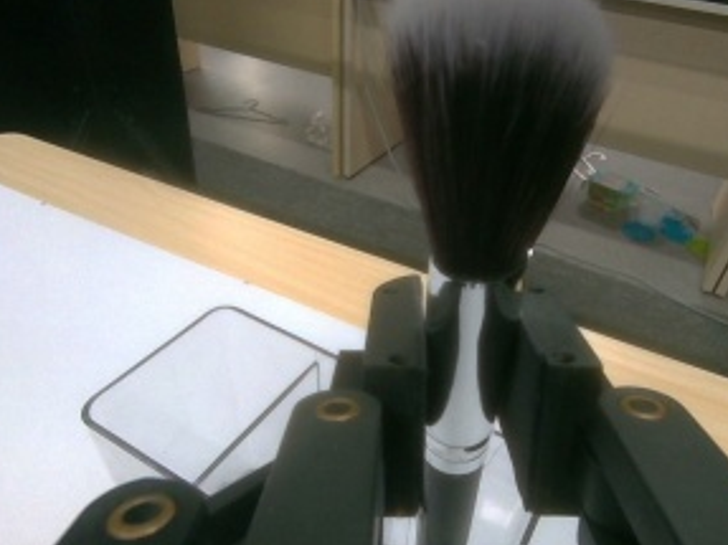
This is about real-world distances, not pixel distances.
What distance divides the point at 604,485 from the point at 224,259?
1.261 feet

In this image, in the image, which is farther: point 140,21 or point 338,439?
point 140,21

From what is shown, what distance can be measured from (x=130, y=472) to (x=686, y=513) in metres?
0.152

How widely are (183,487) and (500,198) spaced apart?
0.053m

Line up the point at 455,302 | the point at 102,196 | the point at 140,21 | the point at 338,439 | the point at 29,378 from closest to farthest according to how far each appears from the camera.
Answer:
the point at 338,439 → the point at 455,302 → the point at 29,378 → the point at 102,196 → the point at 140,21

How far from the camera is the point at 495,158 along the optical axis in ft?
0.239

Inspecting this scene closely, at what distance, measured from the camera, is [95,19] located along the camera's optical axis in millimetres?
1273

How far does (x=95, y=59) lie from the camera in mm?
1323

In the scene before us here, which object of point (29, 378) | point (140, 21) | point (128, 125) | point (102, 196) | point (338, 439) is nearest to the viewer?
point (338, 439)

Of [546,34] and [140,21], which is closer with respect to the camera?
[546,34]

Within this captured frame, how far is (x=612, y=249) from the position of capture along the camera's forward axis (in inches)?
66.16

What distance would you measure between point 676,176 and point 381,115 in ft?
3.640

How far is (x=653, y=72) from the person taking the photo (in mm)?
1314

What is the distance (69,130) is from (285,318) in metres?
1.265

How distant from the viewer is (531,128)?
0.232ft

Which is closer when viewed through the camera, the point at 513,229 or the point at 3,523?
the point at 513,229

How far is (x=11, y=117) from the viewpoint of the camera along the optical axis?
4.036 ft

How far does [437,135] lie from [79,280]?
356mm

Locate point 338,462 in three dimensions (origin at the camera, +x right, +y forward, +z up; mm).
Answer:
(-3, 60, -21)

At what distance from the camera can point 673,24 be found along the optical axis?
1241mm

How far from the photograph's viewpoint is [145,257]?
39.3 cm

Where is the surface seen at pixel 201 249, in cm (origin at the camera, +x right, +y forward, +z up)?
(-12.3, 43.4, 1.7)

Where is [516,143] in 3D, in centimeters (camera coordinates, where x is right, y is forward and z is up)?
(2.0, 7.2, 1.7)
